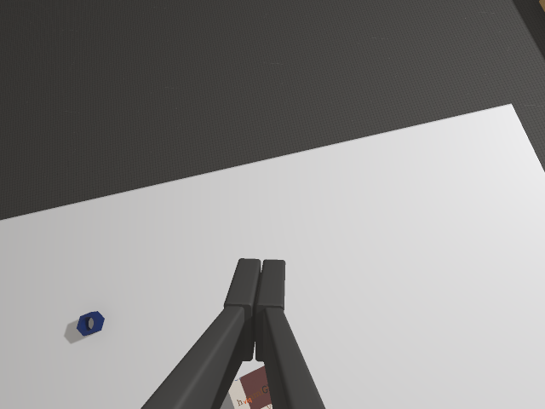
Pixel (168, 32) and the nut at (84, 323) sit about 118.9cm from each other.
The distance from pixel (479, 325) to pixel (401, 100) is 88.8cm.
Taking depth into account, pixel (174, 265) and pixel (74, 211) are 11.3cm apart.
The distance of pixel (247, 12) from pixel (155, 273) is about 116.5cm.
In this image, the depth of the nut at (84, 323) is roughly 24.4cm.
